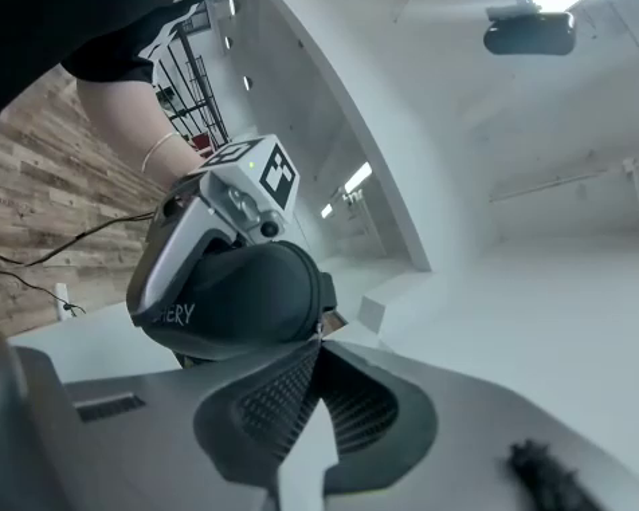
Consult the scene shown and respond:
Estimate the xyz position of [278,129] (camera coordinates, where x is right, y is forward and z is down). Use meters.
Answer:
(-1.566, 6.671, -4.707)

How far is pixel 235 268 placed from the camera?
0.115 metres

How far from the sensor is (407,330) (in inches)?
50.76

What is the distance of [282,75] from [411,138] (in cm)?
581.6

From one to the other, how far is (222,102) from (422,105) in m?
7.893

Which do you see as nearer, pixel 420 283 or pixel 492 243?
pixel 420 283

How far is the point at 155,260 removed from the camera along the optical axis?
0.326ft

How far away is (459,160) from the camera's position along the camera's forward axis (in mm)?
1614

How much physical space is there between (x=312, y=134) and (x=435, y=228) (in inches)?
215.06

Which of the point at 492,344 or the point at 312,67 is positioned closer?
the point at 492,344

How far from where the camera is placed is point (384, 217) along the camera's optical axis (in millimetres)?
3992

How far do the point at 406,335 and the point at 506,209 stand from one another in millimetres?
1631

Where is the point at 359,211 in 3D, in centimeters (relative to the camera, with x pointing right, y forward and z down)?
(80.3, 397.5, -89.3)

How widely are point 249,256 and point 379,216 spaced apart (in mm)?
4230

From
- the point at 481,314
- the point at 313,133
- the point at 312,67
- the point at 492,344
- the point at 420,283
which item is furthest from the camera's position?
the point at 313,133

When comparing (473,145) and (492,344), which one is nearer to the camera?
(492,344)

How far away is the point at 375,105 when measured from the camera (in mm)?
1437

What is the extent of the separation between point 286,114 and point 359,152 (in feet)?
13.034

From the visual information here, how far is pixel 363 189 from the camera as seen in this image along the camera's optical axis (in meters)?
4.080

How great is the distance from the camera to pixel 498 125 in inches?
52.60

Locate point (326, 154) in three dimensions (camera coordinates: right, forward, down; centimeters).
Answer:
(20.5, 535.4, -287.7)

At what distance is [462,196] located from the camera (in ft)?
5.294

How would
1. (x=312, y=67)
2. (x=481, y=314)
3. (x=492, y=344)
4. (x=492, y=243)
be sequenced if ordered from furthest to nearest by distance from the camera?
1. (x=312, y=67)
2. (x=492, y=243)
3. (x=481, y=314)
4. (x=492, y=344)
